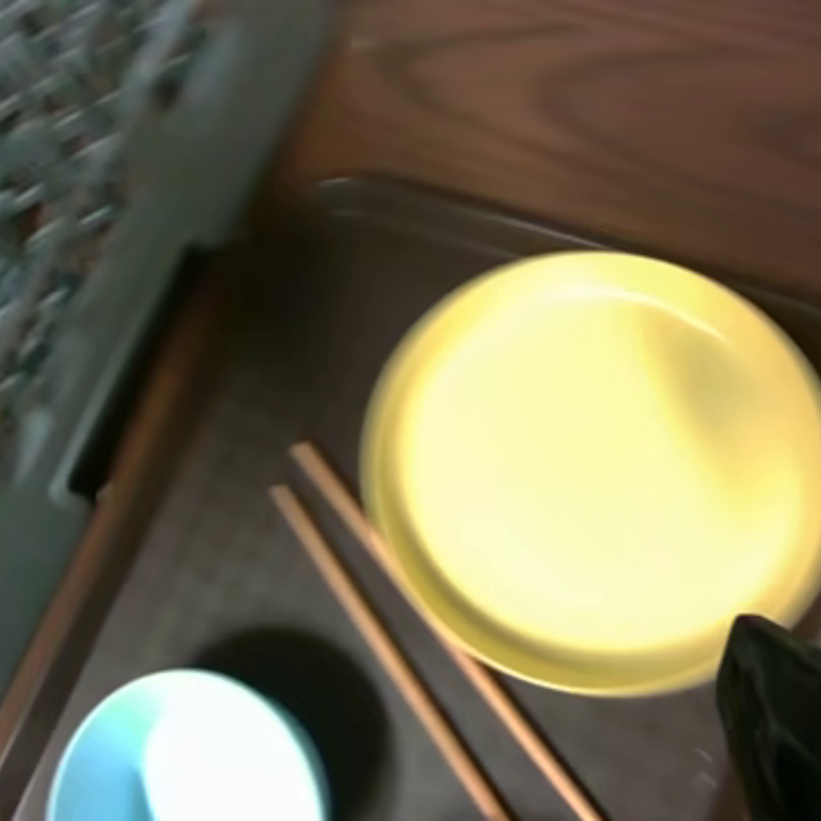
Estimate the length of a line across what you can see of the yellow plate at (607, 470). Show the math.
True span: about 18.8 cm
Edge pixels: (415, 599), (789, 343)
Apparent span = sqrt((789 - 415)^2 + (599 - 343)^2) = 453 px
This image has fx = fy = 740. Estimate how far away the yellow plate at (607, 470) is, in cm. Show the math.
Depth = focal length * true span / apparent span = 740 * 18.8 / 453 = 30.7 cm
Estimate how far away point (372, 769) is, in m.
0.319
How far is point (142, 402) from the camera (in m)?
0.399
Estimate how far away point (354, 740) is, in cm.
32.4
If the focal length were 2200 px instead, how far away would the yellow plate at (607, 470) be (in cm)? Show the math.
Depth = focal length * true span / apparent span = 2200 * 18.8 / 453 = 91.3 cm
